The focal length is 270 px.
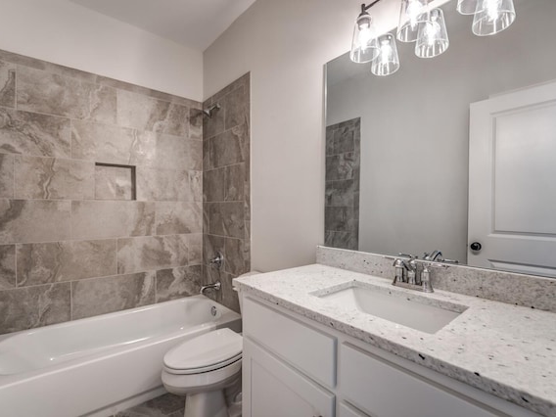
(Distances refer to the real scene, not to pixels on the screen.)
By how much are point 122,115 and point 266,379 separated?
2.28 meters

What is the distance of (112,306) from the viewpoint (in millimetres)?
2200

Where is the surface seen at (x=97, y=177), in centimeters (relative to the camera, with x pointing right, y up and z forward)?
(-145, 25, 216)

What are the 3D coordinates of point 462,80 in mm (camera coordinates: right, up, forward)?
(707, 489, 1027)

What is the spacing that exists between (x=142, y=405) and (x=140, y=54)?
2730mm

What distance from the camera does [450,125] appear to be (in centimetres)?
106

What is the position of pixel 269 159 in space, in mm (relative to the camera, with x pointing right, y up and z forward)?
(-60, 353, 1914)

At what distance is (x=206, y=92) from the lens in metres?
2.68

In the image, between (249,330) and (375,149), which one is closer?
(249,330)

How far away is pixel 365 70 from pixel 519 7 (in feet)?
1.89

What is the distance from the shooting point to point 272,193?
1.89m

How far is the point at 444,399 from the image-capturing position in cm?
55

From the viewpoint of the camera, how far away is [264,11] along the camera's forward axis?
76.6 inches

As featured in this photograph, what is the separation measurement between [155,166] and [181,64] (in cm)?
106

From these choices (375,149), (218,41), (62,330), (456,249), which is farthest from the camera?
(218,41)

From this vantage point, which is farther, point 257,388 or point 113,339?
point 113,339

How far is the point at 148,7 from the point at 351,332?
2637mm

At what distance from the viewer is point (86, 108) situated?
2.10 m

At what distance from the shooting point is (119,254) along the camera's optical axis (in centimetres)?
224

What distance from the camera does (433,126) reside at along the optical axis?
3.65 feet

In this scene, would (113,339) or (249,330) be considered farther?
(113,339)

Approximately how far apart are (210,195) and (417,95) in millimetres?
1921

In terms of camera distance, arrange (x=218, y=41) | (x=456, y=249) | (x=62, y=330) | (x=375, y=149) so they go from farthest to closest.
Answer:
1. (x=218, y=41)
2. (x=62, y=330)
3. (x=375, y=149)
4. (x=456, y=249)
